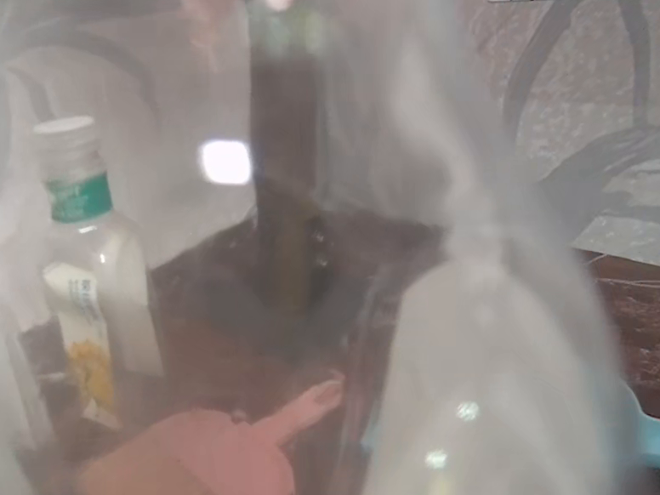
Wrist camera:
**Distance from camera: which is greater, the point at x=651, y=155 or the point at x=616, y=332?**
the point at x=651, y=155

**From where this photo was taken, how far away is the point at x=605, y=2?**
about 62.9 centimetres

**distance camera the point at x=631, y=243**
about 66.7 centimetres

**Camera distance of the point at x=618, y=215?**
about 67.1 centimetres

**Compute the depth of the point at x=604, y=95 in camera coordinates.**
about 65.0 centimetres

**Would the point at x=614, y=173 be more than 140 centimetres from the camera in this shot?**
no

